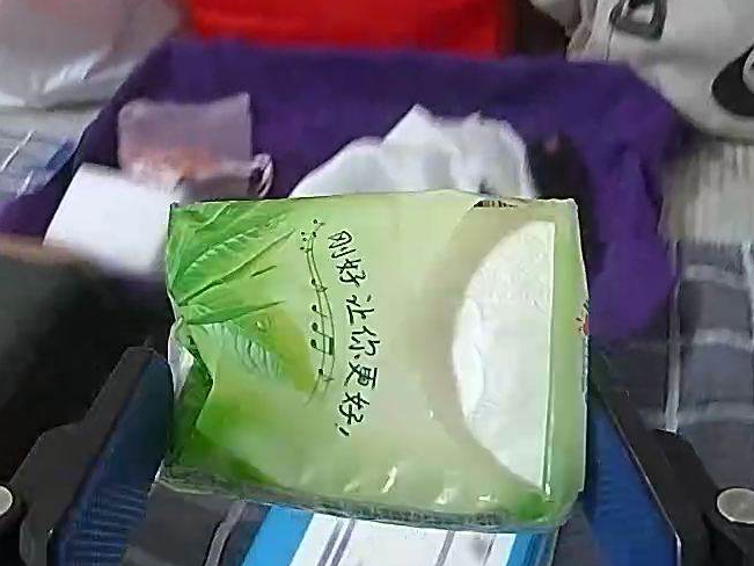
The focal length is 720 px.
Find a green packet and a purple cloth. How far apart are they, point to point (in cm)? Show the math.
Green packet: pixel (373, 354), depth ≈ 10.4 cm
Purple cloth: pixel (315, 98), depth ≈ 46.7 cm
Offset in the image plane ≈ 8.6 cm
Depth offset = 46.7 − 10.4 = 36.3 cm
Total distance = √(offset in the image plane² + depth offset²) = √(8.6² + 36.3²) = 37.3 cm
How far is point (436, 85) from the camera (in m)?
0.439
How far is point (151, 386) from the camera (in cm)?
10.2
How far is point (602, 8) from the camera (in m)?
0.398
